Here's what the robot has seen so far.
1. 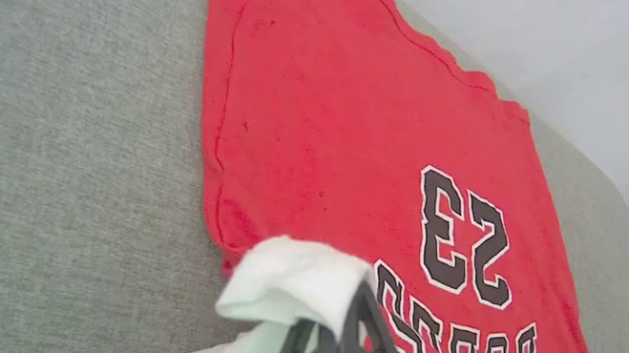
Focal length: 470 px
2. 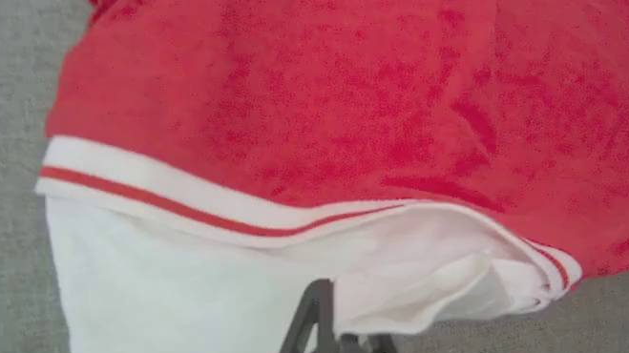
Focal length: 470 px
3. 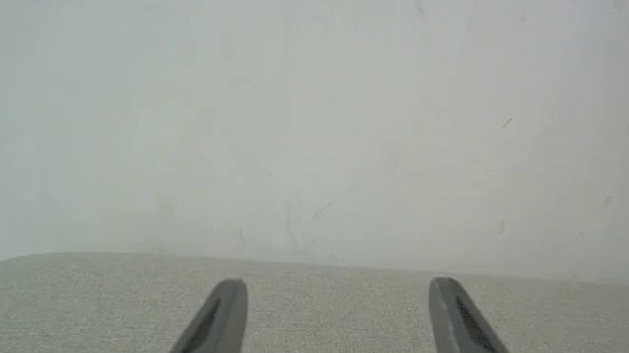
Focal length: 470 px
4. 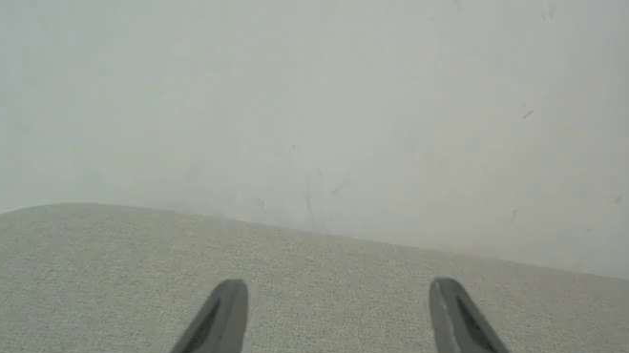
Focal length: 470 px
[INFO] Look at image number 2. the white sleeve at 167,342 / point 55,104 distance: 3.1 inches
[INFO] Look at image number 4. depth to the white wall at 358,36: 20.6 inches
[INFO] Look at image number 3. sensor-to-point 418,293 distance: 15.5 inches
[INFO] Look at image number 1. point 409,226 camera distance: 10.4 inches
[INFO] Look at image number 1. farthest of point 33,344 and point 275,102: point 275,102
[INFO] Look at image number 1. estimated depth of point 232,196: 7.7 inches
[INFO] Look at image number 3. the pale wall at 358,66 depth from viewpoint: 19.9 inches
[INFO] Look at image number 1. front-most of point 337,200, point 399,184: point 337,200
